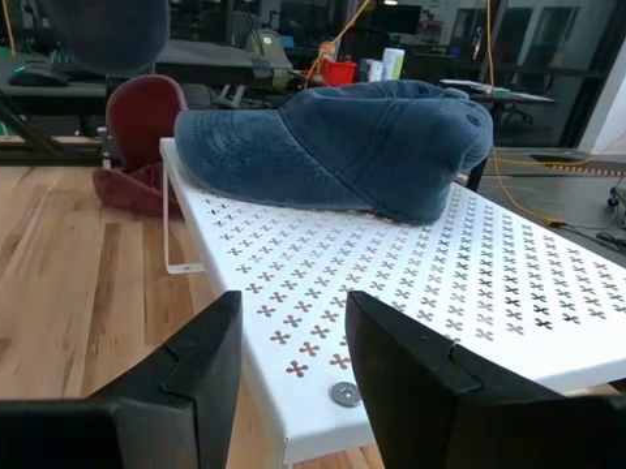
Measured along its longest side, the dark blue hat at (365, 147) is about 7.5 inches.
